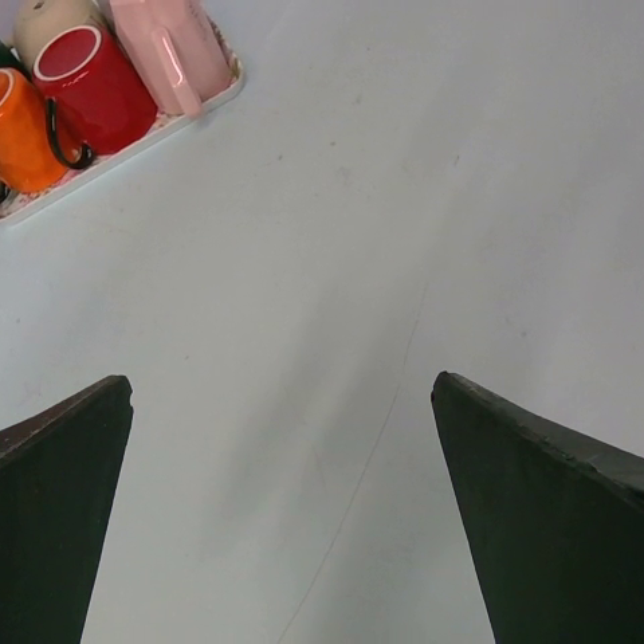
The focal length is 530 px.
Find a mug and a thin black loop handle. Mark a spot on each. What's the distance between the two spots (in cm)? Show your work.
Mug: at (167, 36), depth ≈ 44.2 cm
Thin black loop handle: at (86, 154), depth ≈ 50.8 cm
Offset in the image plane ≈ 12.2 cm
Depth offset = 50.8 - 44.2 = 6.6 cm
Distance = sqrt(offset in the image plane^2 + depth offset^2) = sqrt(12.2^2 + 6.6^2) = 13.9 cm
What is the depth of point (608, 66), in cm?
39.2
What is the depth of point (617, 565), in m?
0.07
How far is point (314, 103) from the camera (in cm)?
47.0
